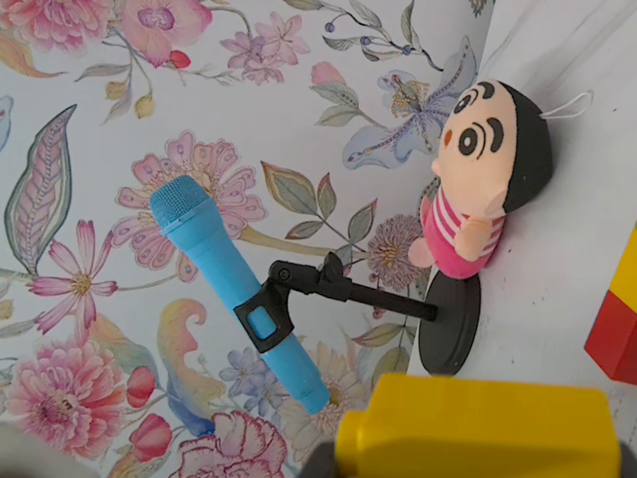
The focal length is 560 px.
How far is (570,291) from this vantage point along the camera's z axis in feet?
1.294

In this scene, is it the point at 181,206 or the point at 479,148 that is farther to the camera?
the point at 181,206

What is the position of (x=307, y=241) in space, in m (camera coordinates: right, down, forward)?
(-0.006, 0.000, 0.721)

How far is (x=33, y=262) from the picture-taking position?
0.675m

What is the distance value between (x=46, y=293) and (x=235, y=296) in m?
0.240

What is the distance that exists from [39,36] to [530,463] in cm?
70.5

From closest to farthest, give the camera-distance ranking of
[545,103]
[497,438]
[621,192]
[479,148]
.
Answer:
1. [497,438]
2. [621,192]
3. [479,148]
4. [545,103]

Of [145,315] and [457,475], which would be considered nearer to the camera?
[457,475]

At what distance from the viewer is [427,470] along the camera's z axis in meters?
0.082

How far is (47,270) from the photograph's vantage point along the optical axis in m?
0.678

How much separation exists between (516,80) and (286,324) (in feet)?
1.075

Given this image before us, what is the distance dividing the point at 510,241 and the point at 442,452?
0.449m

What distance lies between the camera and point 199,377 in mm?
705

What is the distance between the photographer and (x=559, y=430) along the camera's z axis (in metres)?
0.079

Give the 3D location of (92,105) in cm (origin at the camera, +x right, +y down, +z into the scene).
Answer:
(-23.0, -13.9, 68.0)

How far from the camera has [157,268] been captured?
2.279 ft

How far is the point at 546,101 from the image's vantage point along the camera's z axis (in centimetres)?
49.2

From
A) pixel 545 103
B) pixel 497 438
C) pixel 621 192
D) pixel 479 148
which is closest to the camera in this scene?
pixel 497 438

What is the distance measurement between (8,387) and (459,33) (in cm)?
62.1

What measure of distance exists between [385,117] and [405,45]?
0.311 feet

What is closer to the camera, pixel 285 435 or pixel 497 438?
pixel 497 438

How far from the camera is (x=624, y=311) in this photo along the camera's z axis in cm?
28.8

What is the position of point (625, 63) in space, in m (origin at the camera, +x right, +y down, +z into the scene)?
(0.237, -0.127, 0.384)
